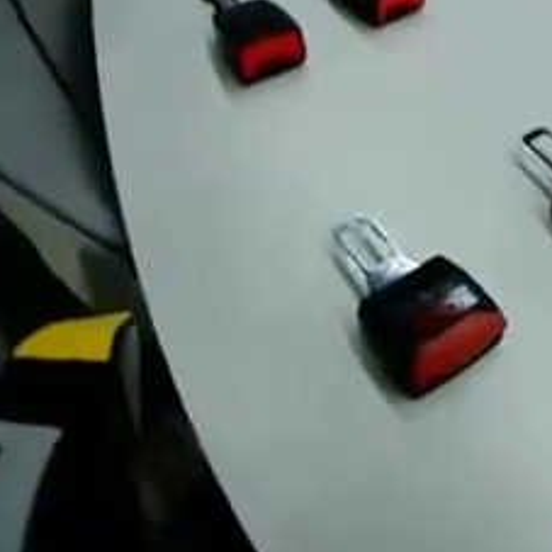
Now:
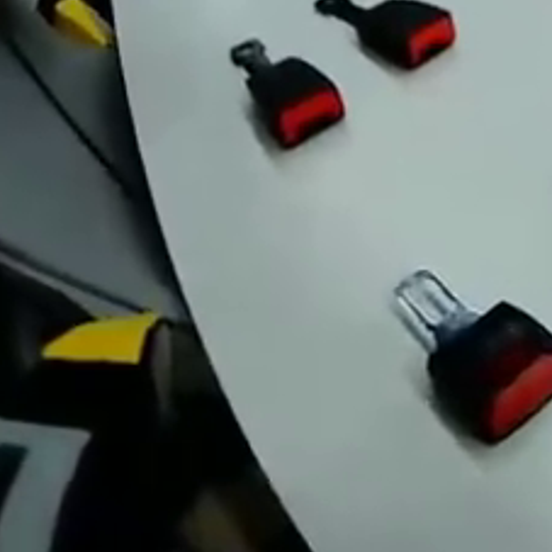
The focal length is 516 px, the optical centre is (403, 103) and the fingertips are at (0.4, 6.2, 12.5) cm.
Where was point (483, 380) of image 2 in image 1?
[412, 332]
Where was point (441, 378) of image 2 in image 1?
[369, 325]
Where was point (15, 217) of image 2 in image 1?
out of view
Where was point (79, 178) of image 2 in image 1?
[33, 89]
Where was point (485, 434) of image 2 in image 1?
[408, 386]
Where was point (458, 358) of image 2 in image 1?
[388, 307]
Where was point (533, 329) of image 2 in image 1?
[468, 286]
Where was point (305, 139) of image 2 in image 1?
[263, 79]
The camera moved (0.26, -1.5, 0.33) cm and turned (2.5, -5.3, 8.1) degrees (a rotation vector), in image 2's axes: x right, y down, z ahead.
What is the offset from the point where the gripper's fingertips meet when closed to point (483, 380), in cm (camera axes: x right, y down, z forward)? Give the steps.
Match in image 1: (412, 332)
Lens distortion: too large to triangulate
Depth by eye ~ 17.8 cm
Right of the camera ~ 3.1 cm
Down from the camera ~ 10.8 cm
From the fingertips = (right, down, depth) - fingertips = (3.1, 10.8, 17.8) - (0.4, 6.2, 12.5) = (2.7, 4.6, 5.3) cm
Would closing now pinch that exact spot? no
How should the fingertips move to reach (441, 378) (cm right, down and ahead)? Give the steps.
Match in image 1: (369, 325)
Lens distortion: too large to triangulate
Depth by eye ~ 19.1 cm
Right of the camera ~ 1.6 cm
Down from the camera ~ 11.3 cm
From the fingertips = (right, down, depth) - fingertips = (1.6, 11.3, 19.1) - (0.4, 6.2, 12.5) = (1.2, 5.1, 6.6) cm
Would closing now pinch that exact spot? no
